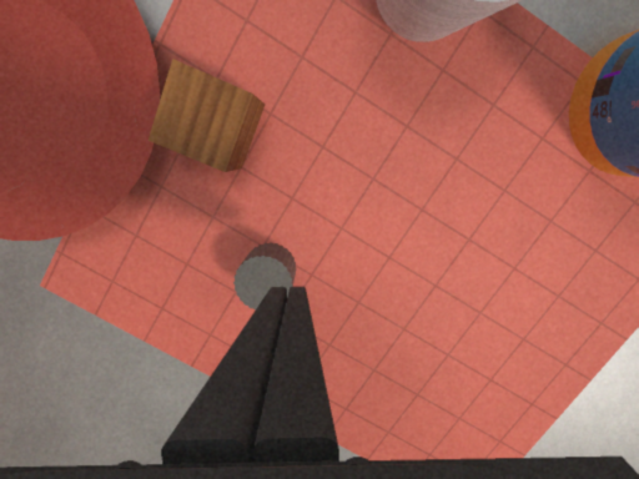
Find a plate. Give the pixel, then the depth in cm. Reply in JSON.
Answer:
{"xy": [71, 112], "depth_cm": 18.2}

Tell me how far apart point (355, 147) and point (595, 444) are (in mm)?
229

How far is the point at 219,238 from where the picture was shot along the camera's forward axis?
200mm

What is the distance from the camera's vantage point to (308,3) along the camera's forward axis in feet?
0.570

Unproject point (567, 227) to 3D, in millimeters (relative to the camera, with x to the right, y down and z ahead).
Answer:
(130, -6, 197)

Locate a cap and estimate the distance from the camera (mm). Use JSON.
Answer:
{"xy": [263, 273], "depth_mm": 176}

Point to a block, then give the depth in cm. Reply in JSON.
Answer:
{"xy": [206, 117], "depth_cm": 15.3}

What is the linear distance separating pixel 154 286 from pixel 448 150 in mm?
171

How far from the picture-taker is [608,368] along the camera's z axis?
21.5cm

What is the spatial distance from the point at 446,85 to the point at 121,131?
6.15 inches

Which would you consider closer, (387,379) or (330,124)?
(330,124)

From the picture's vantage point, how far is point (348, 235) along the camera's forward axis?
19.8cm

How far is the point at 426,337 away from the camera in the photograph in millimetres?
211

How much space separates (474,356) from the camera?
21.4 centimetres

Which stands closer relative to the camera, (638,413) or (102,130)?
(102,130)

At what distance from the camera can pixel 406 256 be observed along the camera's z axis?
0.659ft

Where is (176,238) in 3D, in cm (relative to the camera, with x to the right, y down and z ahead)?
(-7.6, 0.0, 20.0)

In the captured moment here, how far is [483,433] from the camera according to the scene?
0.225m

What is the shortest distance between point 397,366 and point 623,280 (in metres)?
0.130

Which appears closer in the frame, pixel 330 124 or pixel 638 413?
pixel 330 124
